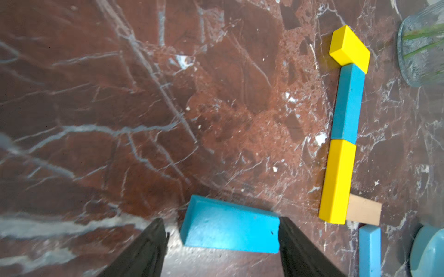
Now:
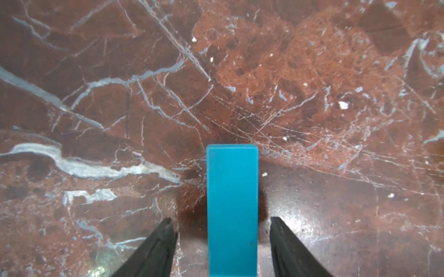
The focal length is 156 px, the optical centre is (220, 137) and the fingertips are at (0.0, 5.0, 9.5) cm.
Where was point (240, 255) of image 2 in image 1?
out of view
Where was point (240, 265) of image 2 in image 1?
out of view
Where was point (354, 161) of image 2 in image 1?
[278, 204]
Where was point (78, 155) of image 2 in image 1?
[24, 210]
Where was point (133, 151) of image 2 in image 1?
[109, 202]
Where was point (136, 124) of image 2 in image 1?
[118, 174]
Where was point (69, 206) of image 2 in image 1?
out of view
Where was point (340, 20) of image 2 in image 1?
[277, 118]
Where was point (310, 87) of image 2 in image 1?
[259, 156]
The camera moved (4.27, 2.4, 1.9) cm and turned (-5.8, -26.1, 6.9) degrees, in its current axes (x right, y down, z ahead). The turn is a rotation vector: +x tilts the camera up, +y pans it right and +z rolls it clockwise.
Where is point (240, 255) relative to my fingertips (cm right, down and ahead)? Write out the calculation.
Same point in image 1: out of view, so can't triangulate
Depth by eye ≈ 9.1 cm
Right of the camera ≈ 1.2 cm
Down from the camera ≈ 6.5 cm
From the fingertips = (right, down, depth) − fingertips = (1.2, 6.5, 9.1) − (0.0, 5.0, 9.5) = (1.2, 1.5, -0.4) cm
Between the fingers? maybe
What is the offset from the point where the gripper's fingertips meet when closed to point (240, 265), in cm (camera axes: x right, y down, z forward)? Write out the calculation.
Same point in image 1: out of view, so can't triangulate
Depth by eye ≈ 9.1 cm
Right of the camera ≈ 1.2 cm
Down from the camera ≈ 7.0 cm
From the fingertips = (right, down, depth) − fingertips = (1.2, 7.0, 9.1) − (0.0, 5.0, 9.5) = (1.2, 2.0, -0.4) cm
Between the fingers? maybe
